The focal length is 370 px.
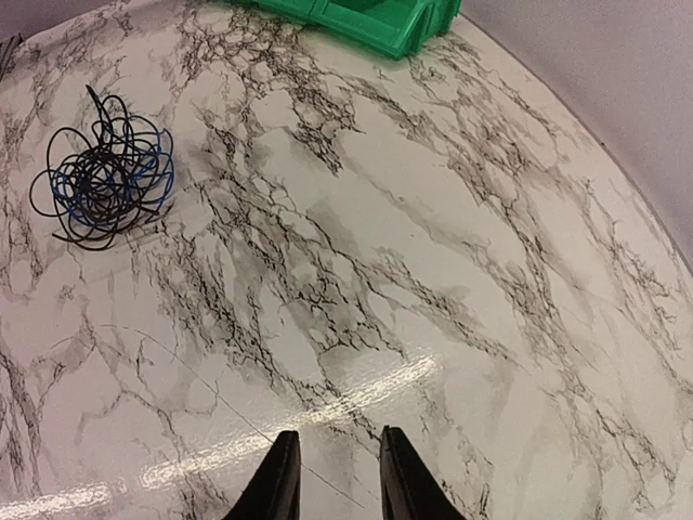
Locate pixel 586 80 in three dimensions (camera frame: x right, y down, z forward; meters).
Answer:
(0.312, -0.221, 0.360)

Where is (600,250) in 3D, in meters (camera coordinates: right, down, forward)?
(0.240, -0.006, 0.284)

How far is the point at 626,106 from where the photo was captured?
323 millimetres

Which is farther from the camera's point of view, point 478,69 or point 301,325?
point 478,69

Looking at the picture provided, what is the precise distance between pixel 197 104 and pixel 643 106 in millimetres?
488

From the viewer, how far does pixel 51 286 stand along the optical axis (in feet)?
0.77

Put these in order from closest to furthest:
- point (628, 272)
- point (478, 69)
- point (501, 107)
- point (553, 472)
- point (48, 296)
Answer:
point (553, 472) → point (48, 296) → point (628, 272) → point (501, 107) → point (478, 69)

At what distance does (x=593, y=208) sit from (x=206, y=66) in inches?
17.11

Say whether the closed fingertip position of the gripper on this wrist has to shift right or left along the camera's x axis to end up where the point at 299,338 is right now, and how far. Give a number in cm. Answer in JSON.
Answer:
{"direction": "left", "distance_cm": 2.6}

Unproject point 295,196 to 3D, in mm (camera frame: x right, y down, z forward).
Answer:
(-33, -47, 285)

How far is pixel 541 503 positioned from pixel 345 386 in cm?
16.2

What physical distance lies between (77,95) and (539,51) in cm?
59.7

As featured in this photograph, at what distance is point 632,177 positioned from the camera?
1.121ft

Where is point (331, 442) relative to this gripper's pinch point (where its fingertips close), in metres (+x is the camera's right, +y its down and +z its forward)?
(-0.005, 0.059, 0.113)

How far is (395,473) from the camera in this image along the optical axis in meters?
0.08

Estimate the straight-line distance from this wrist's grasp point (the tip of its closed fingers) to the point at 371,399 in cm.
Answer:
13.3

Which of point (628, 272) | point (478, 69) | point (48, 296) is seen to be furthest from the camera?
point (478, 69)

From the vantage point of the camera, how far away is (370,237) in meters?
0.27

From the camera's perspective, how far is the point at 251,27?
405 mm

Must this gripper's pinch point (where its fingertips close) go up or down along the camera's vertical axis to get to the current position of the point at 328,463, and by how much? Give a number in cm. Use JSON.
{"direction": "down", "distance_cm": 7.1}

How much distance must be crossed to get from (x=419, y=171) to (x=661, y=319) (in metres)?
0.27

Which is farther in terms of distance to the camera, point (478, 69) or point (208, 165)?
point (478, 69)

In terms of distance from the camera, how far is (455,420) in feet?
0.71

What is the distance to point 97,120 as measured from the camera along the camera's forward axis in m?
0.31

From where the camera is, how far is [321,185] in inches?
11.48

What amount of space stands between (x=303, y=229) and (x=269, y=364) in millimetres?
101

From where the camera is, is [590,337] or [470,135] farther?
[470,135]
